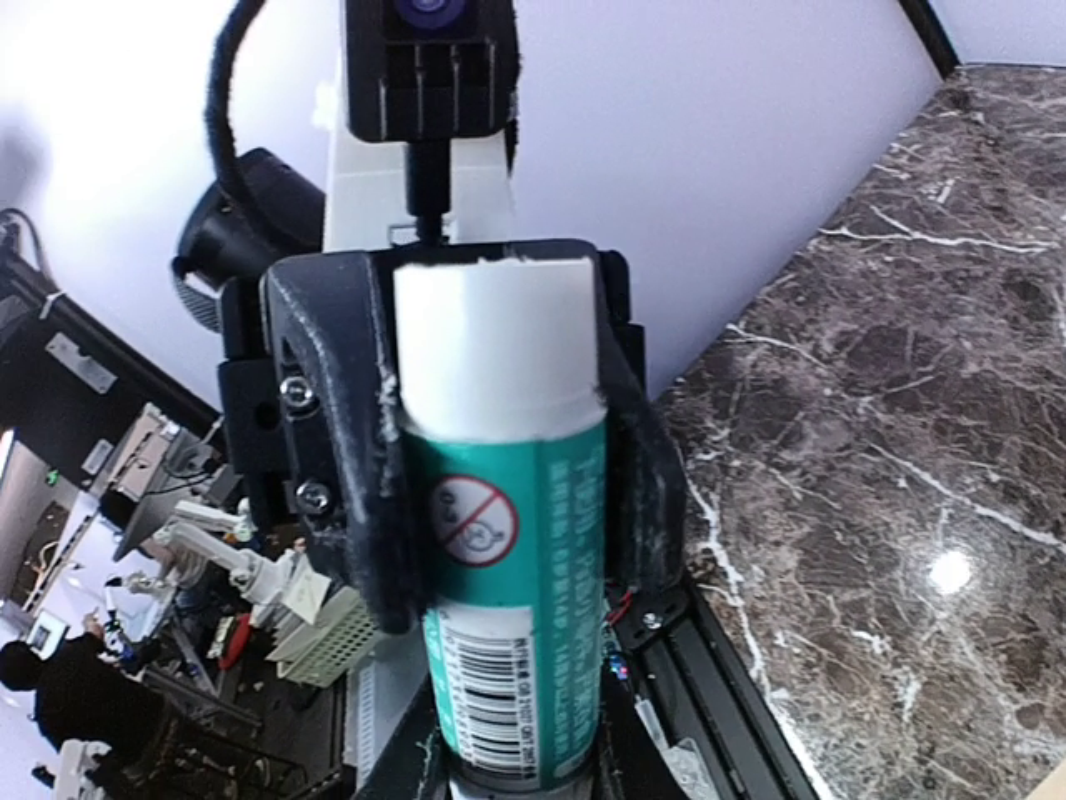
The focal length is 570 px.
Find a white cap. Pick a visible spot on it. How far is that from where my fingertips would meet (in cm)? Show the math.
Where the fingertips would meet: at (519, 691), depth ≈ 9.4 cm
White cap: at (497, 337), depth ≈ 5.2 cm
Ahead = object depth - fingertip depth = 5.2 - 9.4 = -4.2 cm
Right of the fingertips ≈ -0.2 cm
Down from the fingertips ≈ -5.8 cm
Distance = sqrt(ahead^2 + right^2 + down^2) = sqrt((-4.2)^2 + (-0.2)^2 + (-5.8)^2) = 7.2 cm
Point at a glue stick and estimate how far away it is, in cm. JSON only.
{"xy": [505, 412], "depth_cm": 5.3}
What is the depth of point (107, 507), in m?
3.236
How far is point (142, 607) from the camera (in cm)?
277.4
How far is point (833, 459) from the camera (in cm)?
40.6
